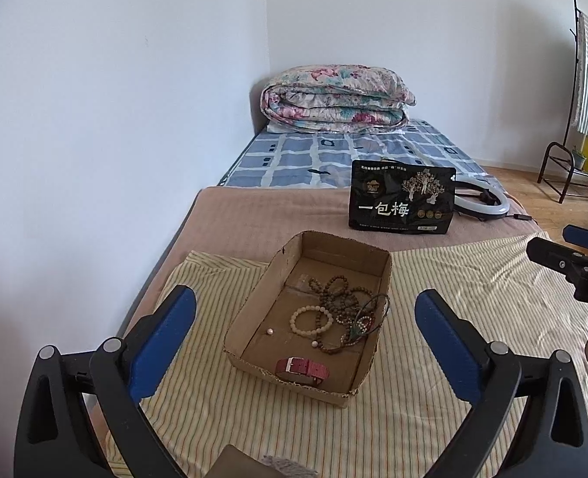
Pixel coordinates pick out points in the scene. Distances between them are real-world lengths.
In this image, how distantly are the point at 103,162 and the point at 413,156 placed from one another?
40.75 inches

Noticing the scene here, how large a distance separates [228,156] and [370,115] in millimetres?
708

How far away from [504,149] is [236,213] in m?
2.10

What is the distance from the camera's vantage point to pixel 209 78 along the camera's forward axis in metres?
0.67

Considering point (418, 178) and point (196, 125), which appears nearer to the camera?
point (418, 178)

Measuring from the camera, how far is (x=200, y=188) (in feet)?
2.34

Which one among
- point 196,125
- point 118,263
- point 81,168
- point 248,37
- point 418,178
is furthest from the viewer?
point 248,37

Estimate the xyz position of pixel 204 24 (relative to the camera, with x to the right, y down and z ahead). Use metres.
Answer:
(-0.263, -0.595, 0.547)

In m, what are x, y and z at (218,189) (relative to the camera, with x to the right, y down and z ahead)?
(-0.210, -0.135, 0.717)

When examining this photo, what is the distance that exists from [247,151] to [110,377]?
3.620 feet

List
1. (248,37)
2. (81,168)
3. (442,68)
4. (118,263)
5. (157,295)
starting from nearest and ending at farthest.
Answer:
(81,168) < (118,263) < (157,295) < (248,37) < (442,68)

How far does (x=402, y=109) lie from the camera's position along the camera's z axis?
3.624 feet

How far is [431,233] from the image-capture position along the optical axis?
1.806 feet

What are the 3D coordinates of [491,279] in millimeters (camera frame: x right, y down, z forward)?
(383, 89, 420)

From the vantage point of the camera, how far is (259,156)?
1.01 metres

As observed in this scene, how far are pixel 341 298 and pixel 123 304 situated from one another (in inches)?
15.01

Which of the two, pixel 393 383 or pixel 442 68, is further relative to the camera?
pixel 442 68

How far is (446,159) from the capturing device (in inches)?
37.55

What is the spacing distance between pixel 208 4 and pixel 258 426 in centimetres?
97.0

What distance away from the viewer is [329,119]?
116.4 centimetres

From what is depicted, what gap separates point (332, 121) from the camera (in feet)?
3.84

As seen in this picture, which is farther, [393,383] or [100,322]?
[100,322]

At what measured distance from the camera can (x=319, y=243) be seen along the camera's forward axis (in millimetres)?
477
